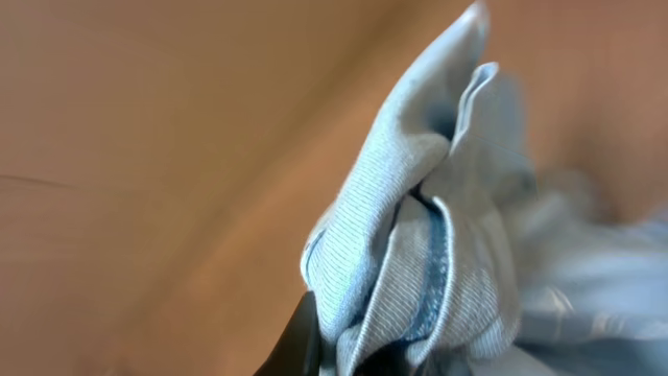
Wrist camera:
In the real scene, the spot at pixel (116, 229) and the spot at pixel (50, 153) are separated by 17cm, point to point.
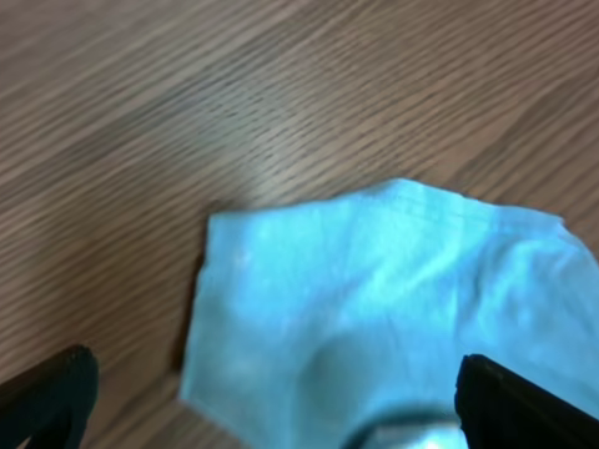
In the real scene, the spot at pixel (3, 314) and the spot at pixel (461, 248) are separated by 22cm, point to point.
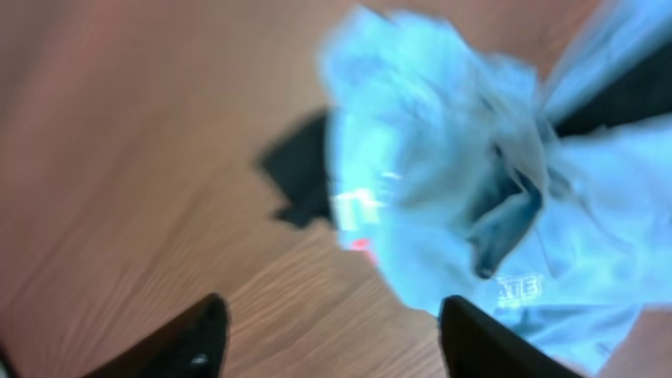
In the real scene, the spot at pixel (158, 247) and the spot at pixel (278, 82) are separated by 26cm, point to point.
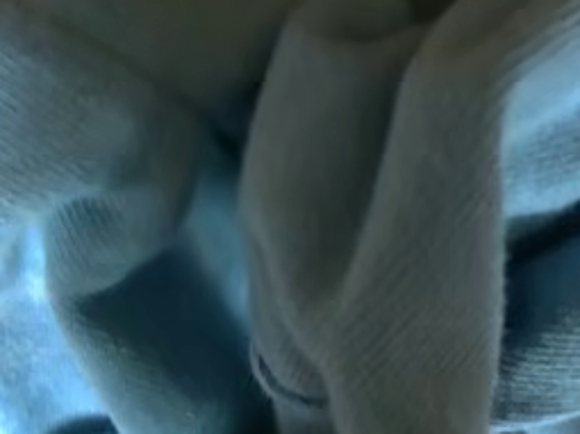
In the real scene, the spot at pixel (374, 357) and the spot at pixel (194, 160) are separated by 3cm, point to point.
